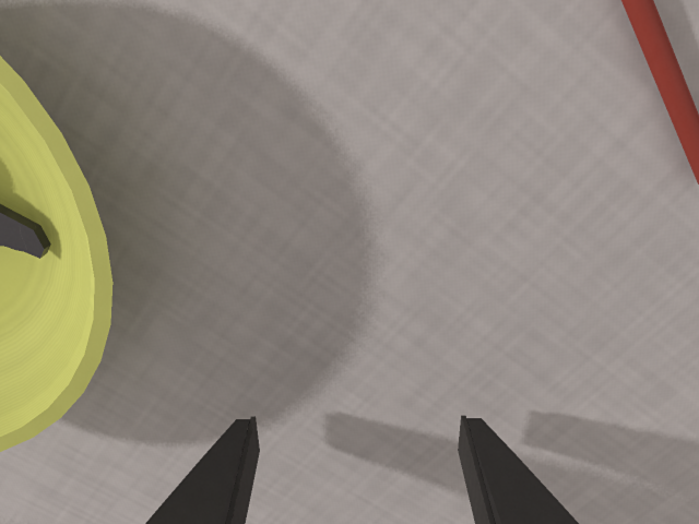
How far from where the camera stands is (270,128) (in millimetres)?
97

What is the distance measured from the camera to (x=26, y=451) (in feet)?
0.428

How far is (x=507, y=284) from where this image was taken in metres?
0.110

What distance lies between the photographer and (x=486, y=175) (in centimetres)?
10.0

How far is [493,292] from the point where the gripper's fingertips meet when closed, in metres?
0.042

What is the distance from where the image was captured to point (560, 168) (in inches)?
3.93

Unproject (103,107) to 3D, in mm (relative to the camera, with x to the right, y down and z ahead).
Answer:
(-44, -28, 96)

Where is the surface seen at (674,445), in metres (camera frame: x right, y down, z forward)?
(0.076, 0.043, 0.127)

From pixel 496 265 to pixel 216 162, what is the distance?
58 mm

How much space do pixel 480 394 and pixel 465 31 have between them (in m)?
0.076

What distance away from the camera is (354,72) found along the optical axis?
0.093 m

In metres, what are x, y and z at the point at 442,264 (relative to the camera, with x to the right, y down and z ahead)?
(0.019, 0.001, 0.108)

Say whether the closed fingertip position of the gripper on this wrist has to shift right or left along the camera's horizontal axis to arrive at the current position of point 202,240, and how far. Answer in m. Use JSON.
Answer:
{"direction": "left", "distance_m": 0.031}

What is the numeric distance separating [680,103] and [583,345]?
0.168ft

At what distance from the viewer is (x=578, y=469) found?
13.1 cm

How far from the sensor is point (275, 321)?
11.4 cm

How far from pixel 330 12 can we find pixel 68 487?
12.9cm

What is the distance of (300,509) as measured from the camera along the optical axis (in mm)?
138

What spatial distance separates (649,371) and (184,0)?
11.9cm

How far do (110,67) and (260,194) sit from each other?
34 millimetres

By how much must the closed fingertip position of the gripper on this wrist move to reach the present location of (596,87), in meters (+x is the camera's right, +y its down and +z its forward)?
(0.041, -0.067, -0.023)
